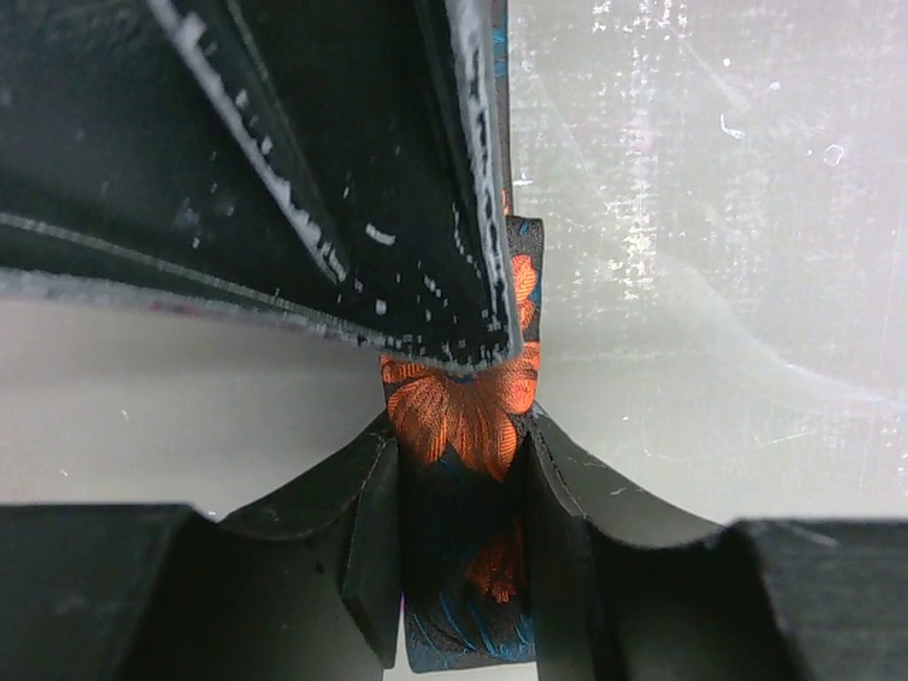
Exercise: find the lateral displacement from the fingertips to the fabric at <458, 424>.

1 mm left

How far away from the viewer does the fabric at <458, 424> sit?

approximately 105 mm

